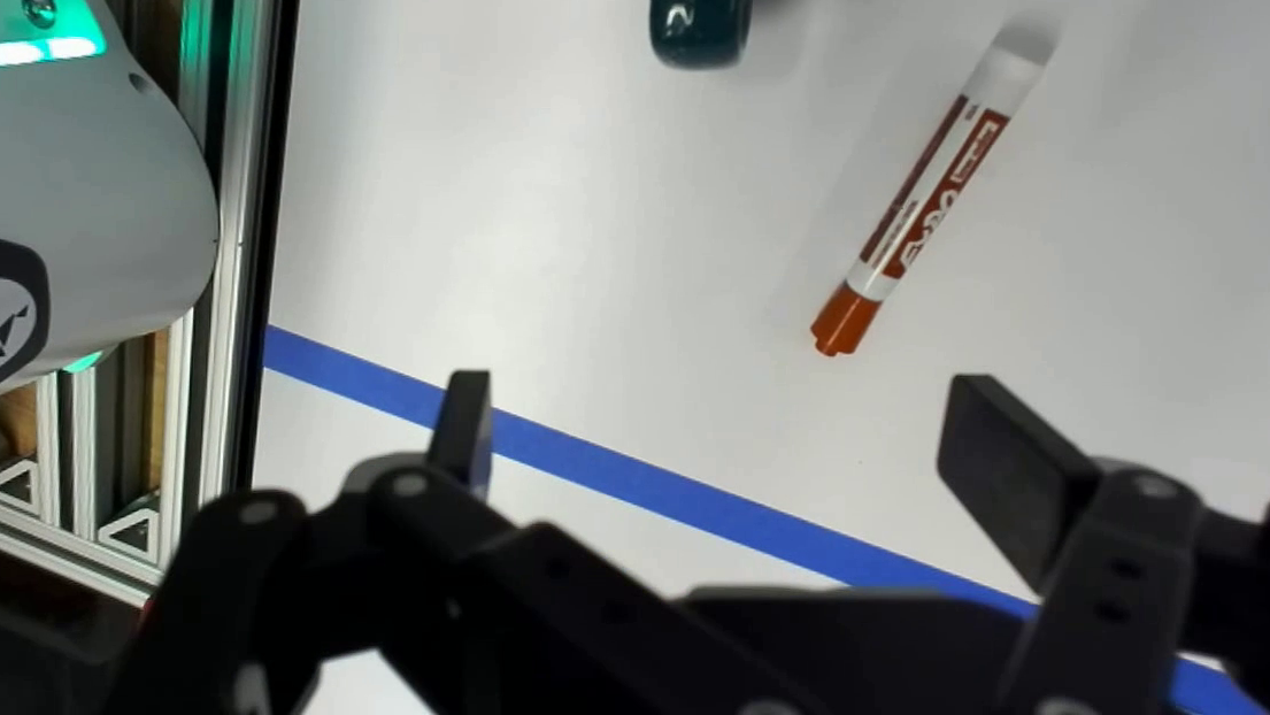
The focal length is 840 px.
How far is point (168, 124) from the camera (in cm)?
34.8
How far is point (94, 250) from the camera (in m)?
0.313
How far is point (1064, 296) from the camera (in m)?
0.302
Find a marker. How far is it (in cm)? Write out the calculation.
Position in the image: (992, 95)
Opposite edges: (820, 352), (1019, 54)
Size in pixels = sqrt((1019 - 820)**2 + (352 - 54)**2) = 358 px
Physical size ~ 11.9 cm
Distance from the camera = focal length * physical size / size in pixels = 840 * 11.9 / 358 = 27.9 cm
